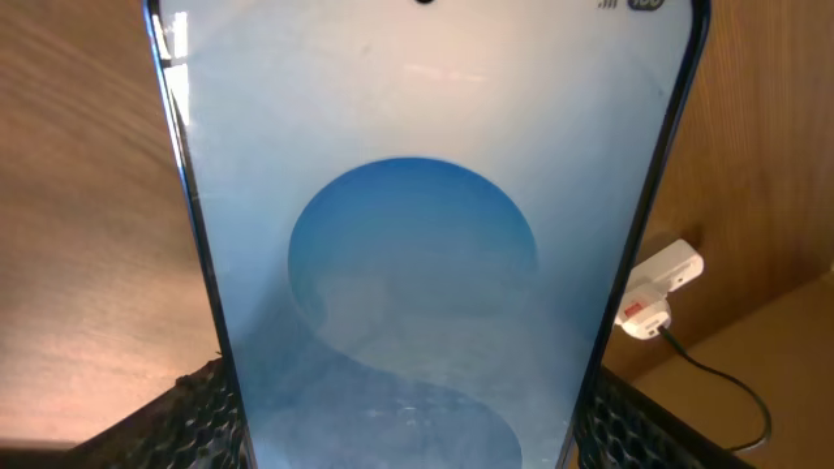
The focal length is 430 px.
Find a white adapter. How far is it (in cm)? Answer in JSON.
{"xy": [670, 269], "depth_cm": 44.1}
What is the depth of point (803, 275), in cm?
65.5
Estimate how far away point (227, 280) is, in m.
0.076
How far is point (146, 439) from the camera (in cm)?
6.2
